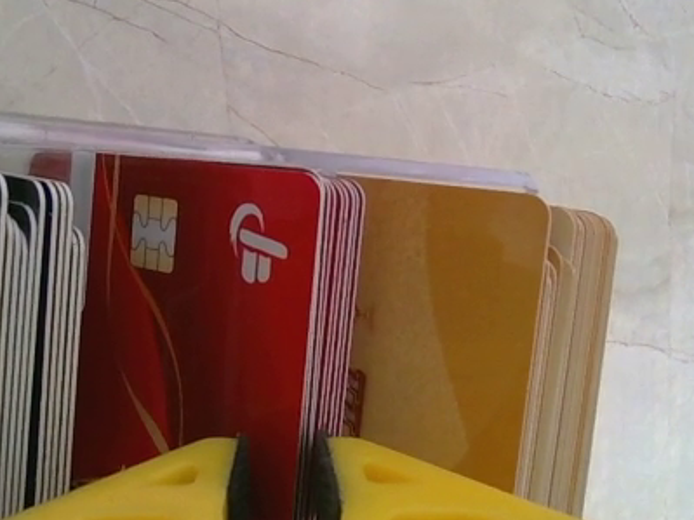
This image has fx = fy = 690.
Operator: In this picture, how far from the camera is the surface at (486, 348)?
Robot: 3.7in.
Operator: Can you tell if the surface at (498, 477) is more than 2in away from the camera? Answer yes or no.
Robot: Yes.
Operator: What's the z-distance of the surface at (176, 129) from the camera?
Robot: 5.6in.
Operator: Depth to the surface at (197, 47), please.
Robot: 5.5in.
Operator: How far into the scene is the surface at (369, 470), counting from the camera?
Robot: 3.2in.
